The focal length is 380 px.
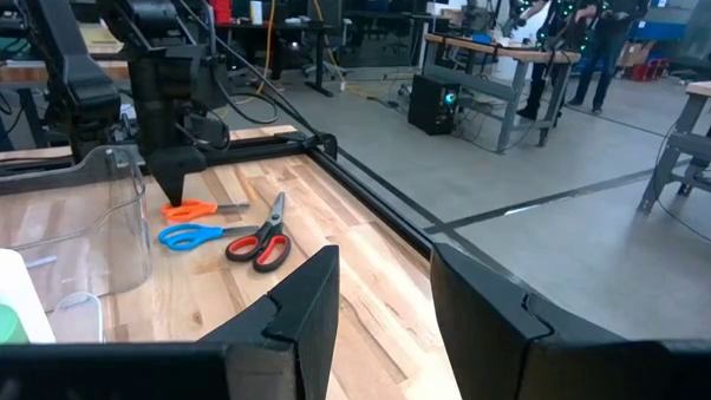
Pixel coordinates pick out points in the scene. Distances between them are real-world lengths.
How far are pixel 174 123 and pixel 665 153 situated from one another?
301.2cm

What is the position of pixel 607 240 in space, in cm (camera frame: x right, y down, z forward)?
(147.6, 23.5, 223.3)

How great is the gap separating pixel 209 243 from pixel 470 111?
136.63 inches

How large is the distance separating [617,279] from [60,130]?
2273 millimetres

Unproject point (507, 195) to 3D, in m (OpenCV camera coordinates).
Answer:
(1.045, -0.033, 2.649)

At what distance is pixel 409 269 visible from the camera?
47.6 centimetres

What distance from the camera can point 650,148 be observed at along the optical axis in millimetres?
3799

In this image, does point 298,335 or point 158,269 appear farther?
point 158,269

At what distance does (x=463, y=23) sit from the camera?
3.526m

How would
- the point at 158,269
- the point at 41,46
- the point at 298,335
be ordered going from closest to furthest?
the point at 298,335
the point at 158,269
the point at 41,46

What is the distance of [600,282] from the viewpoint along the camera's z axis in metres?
1.882

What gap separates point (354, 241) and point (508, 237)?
1.875m

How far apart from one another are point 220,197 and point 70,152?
326 millimetres

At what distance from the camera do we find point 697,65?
484.1cm

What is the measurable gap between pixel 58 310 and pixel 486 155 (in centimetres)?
329.8

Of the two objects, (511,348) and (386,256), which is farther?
(386,256)

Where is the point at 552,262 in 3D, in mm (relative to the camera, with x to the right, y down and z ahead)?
(1028, 327, 2002)

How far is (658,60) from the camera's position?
5156mm

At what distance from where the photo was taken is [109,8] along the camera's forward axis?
43.6 cm

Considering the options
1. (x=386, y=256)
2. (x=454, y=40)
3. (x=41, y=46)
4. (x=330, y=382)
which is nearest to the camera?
(x=330, y=382)

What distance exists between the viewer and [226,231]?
0.514 meters

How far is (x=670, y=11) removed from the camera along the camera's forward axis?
4902mm

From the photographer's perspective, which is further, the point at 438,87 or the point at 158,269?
the point at 438,87
